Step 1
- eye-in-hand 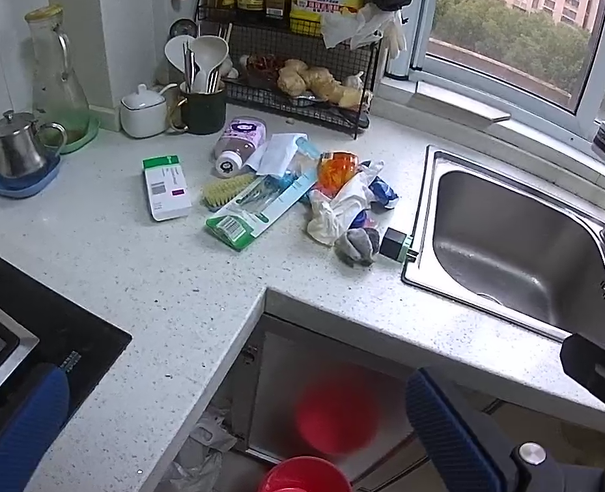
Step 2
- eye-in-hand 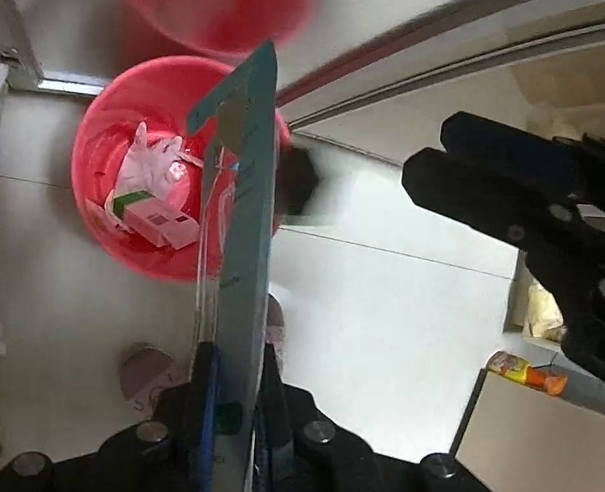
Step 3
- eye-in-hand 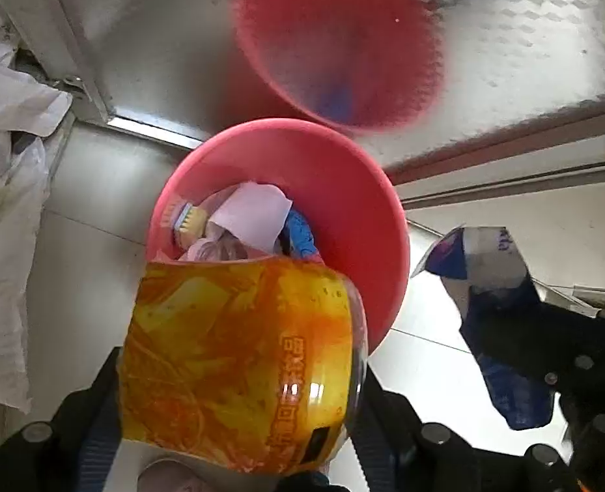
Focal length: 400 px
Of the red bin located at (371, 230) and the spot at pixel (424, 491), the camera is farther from the red bin located at (371, 230).
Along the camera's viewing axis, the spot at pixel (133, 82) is 26.8 centimeters out.
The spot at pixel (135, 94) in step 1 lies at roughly 61.8 centimeters from the camera.
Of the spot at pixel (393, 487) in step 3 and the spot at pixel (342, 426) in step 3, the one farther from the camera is the spot at pixel (342, 426) in step 3.
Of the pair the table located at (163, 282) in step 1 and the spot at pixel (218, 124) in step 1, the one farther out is the spot at pixel (218, 124) in step 1.
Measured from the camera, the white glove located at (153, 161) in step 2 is 47.2 centimeters away.
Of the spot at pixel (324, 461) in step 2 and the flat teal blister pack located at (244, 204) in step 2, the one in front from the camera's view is the spot at pixel (324, 461) in step 2.
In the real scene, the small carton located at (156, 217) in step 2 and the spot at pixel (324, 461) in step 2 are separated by 43.5 centimeters, point to point.
